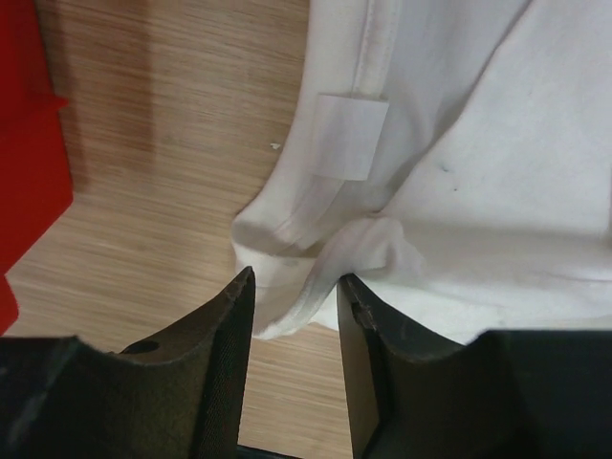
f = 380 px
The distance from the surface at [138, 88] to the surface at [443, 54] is 11.7 centimetres.
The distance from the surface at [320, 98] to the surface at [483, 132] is 6.1 centimetres.
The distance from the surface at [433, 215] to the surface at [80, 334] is 25.1 centimetres.
